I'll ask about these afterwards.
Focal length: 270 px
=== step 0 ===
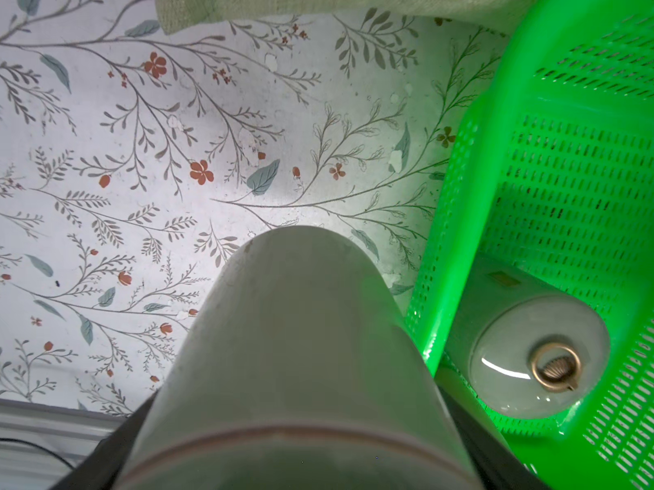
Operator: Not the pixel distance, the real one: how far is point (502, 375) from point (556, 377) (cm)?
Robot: 2.4 cm
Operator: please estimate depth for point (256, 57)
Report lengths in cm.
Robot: 19.3 cm
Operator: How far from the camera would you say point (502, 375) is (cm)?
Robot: 16.5 cm
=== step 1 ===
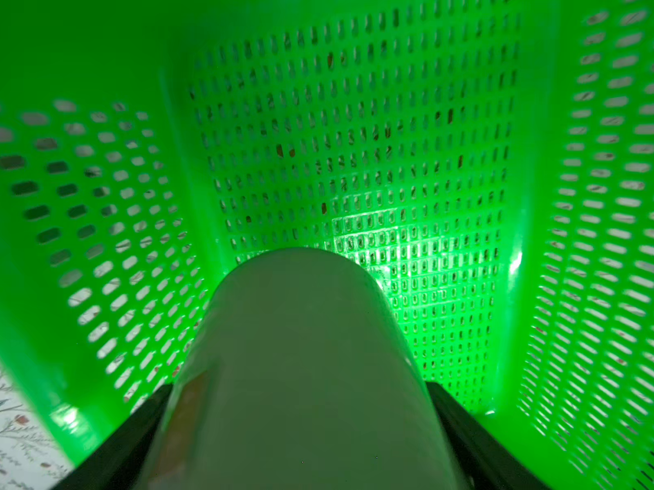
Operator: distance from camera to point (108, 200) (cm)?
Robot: 10.5 cm
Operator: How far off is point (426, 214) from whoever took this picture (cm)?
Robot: 17.7 cm
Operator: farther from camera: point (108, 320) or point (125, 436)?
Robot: point (108, 320)
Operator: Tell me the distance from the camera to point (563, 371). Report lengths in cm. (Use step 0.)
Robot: 15.8 cm
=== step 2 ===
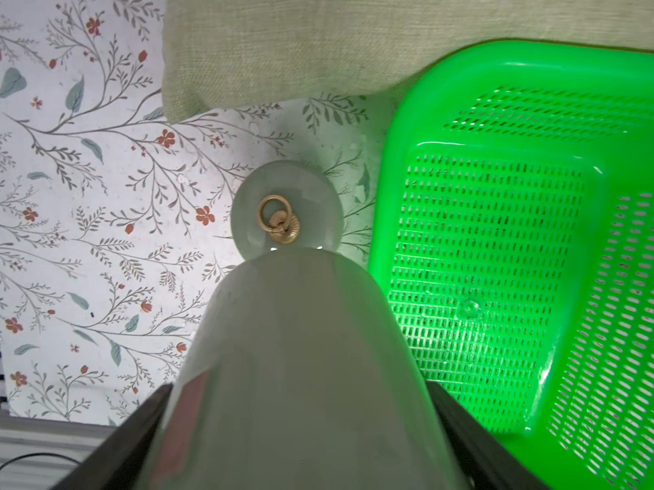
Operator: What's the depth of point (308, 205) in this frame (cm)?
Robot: 18.0 cm
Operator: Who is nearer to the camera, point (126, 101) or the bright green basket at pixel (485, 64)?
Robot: the bright green basket at pixel (485, 64)
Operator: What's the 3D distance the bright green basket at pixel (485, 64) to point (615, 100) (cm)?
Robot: 9.3 cm
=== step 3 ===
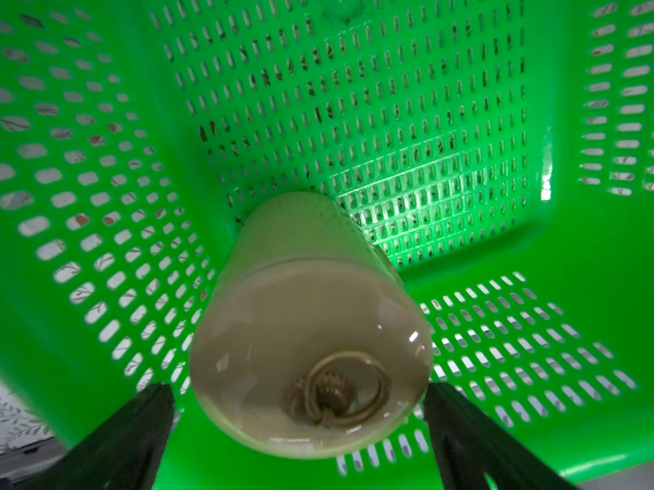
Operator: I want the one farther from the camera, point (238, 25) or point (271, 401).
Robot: point (238, 25)
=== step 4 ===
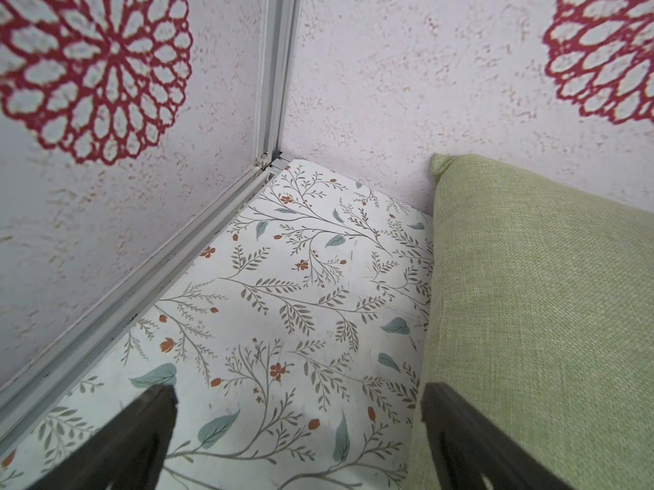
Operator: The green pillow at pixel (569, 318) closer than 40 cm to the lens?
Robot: yes
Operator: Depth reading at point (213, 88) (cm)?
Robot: 30.9 cm
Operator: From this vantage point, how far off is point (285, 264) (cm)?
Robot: 30.3 cm
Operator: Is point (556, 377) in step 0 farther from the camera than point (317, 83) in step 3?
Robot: yes
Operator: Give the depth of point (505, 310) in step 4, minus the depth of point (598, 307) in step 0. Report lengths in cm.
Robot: -6.2 cm
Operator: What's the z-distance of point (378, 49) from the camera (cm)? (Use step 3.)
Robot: 13.3 cm
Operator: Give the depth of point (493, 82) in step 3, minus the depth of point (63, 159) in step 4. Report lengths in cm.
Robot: -4.4 cm
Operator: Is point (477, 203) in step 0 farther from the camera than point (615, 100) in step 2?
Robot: no
